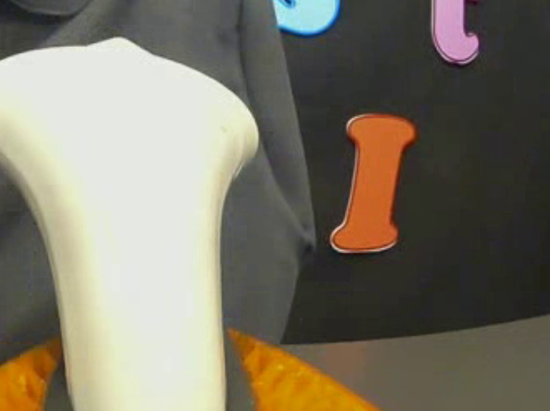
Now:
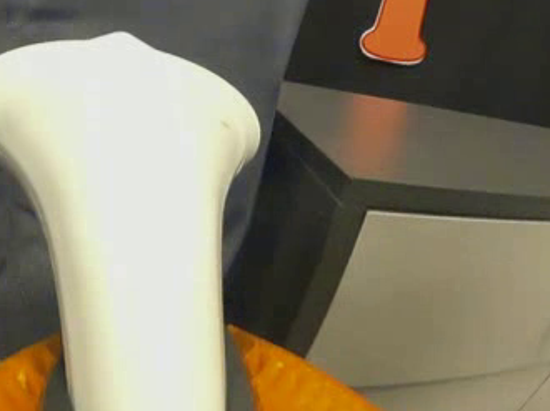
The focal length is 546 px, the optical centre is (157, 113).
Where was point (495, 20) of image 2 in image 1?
[468, 187]
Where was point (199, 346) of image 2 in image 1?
on the gripper
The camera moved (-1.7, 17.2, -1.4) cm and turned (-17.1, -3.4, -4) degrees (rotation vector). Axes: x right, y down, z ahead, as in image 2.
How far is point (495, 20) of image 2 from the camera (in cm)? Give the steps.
Match in image 1: (468, 187)
Lens distortion: too large to triangulate
Depth by eye ~ 108.9 cm
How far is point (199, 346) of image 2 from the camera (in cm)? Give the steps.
Match in image 1: it moves with the camera, so can't triangulate
Depth by eye ~ 10.6 cm
